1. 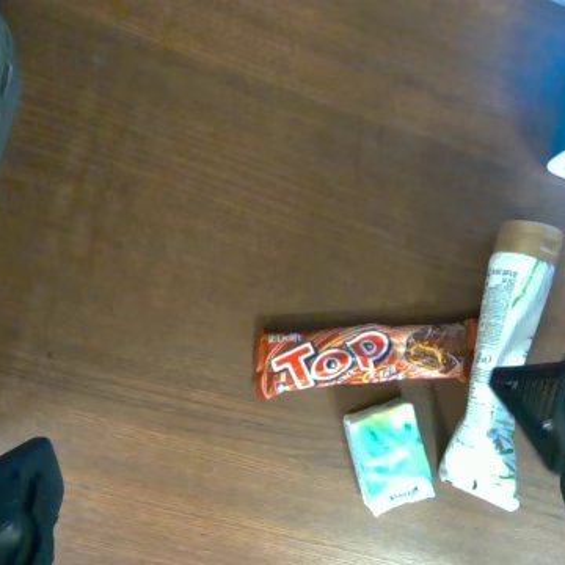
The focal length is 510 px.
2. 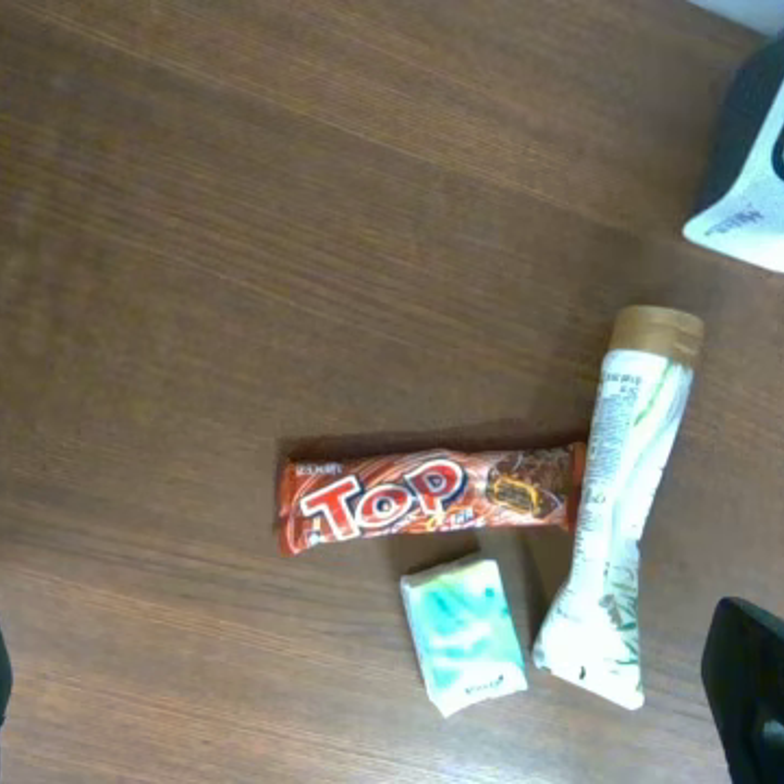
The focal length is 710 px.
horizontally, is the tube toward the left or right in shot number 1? Right
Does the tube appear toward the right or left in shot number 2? Right
